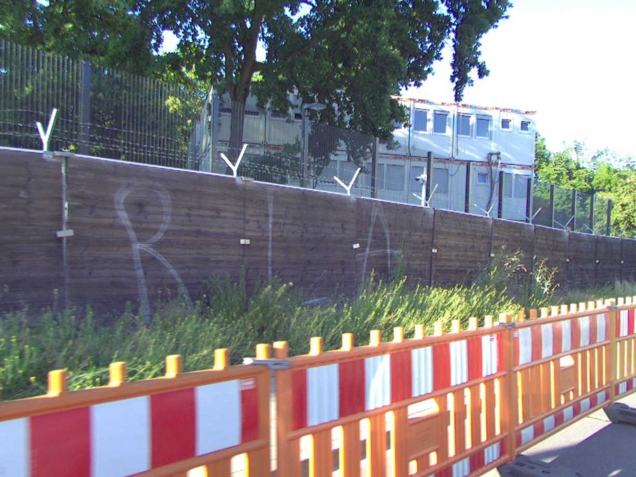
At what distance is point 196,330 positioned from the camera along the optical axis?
17.8 feet

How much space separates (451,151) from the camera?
88.1 ft

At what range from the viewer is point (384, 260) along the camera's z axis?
9640 mm

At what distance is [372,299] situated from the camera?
306 inches

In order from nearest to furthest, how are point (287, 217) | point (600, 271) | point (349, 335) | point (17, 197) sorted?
point (17, 197), point (349, 335), point (287, 217), point (600, 271)

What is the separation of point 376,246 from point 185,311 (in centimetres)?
429

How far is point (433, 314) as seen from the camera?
837cm

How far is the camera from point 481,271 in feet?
37.5

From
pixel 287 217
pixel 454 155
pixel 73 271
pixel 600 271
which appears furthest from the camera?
pixel 454 155

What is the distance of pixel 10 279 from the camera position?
4.98 meters

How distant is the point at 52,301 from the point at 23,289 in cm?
31

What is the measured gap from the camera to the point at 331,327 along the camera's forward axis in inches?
273

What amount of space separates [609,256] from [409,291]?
12.9 m

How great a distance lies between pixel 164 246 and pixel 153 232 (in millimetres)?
236

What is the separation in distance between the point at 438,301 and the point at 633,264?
14.8m

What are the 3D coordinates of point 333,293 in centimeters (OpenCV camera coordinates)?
(23, 86, 844)

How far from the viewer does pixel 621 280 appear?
1919 centimetres

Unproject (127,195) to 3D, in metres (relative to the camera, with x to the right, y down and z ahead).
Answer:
(-2.26, -0.49, 5.91)

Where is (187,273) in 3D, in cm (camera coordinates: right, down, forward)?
(-170, 44, 653)

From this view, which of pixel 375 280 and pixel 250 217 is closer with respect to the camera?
pixel 250 217

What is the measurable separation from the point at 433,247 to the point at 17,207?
7.86 meters

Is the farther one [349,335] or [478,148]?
[478,148]

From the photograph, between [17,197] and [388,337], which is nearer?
[17,197]
